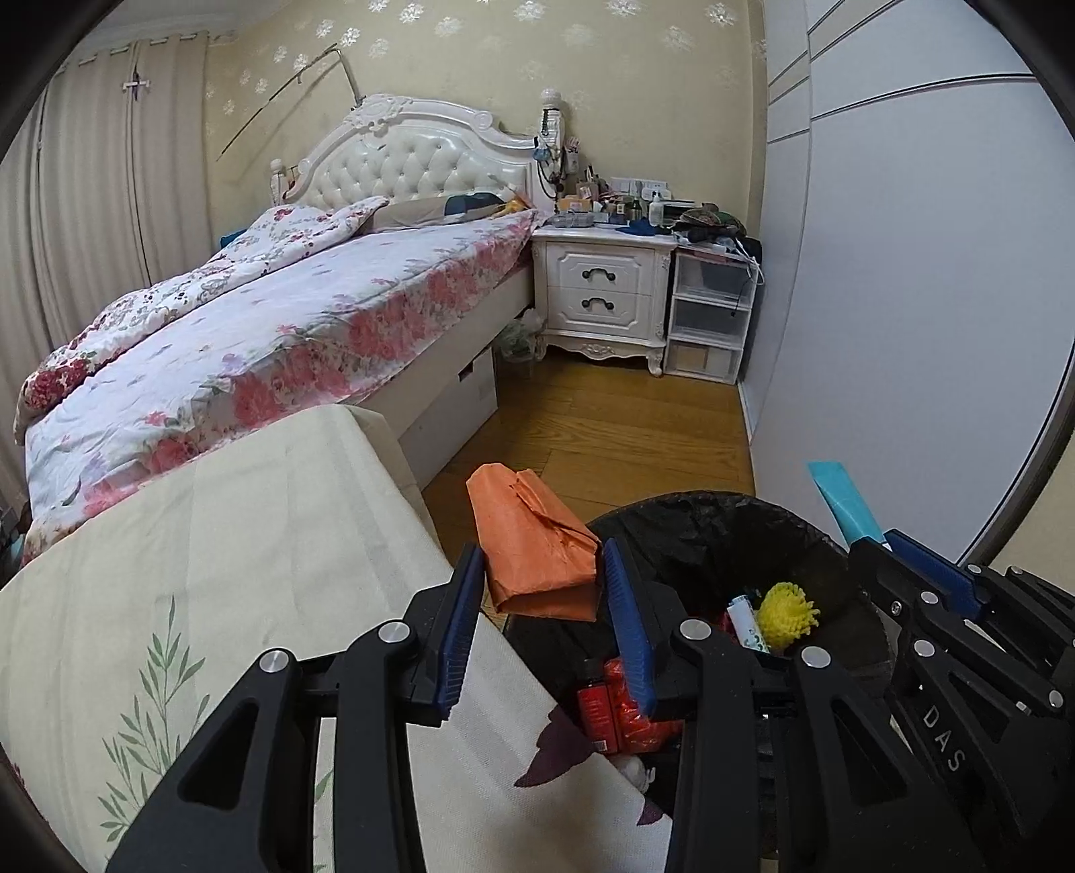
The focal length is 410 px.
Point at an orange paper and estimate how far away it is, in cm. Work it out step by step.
Location: (539, 550)
Edge pixels: (479, 541), (598, 544)
Size in the image = sqrt((598 - 479)**2 + (544 - 541)**2) = 119 px
Actual size ~ 3.6 cm
Depth = focal length * actual size / size in the image = 410 * 3.6 / 119 = 12.4 cm
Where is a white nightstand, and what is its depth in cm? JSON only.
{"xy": [598, 280], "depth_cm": 143.2}
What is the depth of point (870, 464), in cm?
46.3
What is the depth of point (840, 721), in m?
0.05
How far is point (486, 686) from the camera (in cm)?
14.1
